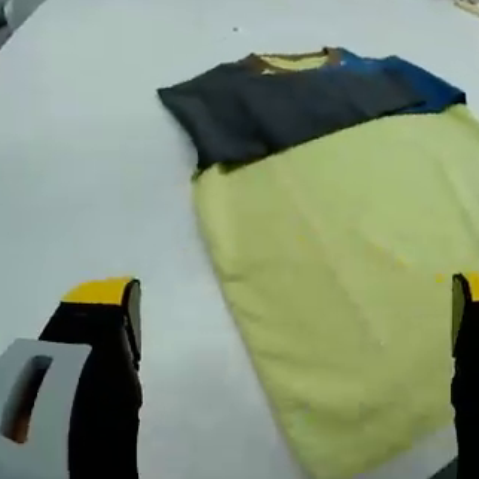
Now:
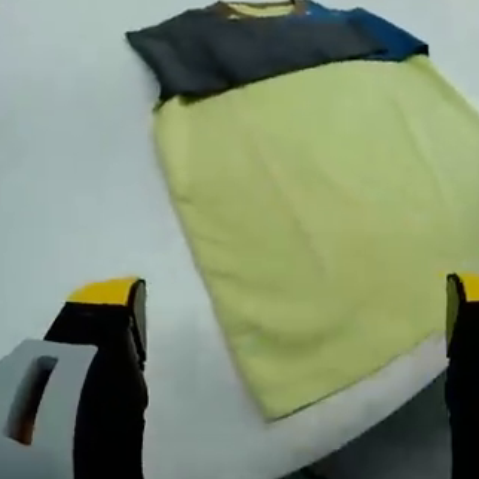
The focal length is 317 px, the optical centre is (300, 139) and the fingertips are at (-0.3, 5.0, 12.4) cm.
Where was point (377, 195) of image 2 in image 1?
[423, 261]
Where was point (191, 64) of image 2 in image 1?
[227, 127]
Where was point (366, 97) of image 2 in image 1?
[407, 154]
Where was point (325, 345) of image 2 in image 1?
[373, 415]
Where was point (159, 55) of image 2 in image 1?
[194, 116]
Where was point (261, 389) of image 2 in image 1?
[309, 459]
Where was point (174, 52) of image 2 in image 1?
[209, 112]
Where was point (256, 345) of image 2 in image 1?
[306, 423]
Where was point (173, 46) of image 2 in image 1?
[207, 104]
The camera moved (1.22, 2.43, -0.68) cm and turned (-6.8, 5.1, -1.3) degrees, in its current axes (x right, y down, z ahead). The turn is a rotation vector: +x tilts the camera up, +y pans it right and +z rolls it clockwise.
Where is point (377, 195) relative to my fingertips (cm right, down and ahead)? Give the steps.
In image 1: (423, 261)
Lens distortion: too large to triangulate
Depth ≈ 23.2 cm
Right of the camera ≈ 5.8 cm
Down from the camera ≈ 4.2 cm
Offset = (right, down, depth) - fingertips = (5.8, 4.2, 23.2) - (-0.3, 5.0, 12.4) = (6.1, -0.8, 10.8) cm
Between the fingers? no
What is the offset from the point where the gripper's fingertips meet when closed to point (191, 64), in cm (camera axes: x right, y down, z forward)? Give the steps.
In image 1: (227, 127)
Lens distortion: too large to triangulate
Depth ≈ 27.7 cm
Right of the camera ≈ -10.2 cm
Down from the camera ≈ -7.0 cm
Offset = (right, down, depth) - fingertips = (-10.2, -7.0, 27.7) - (-0.3, 5.0, 12.4) = (-9.9, -12.0, 15.3) cm
Between the fingers? no
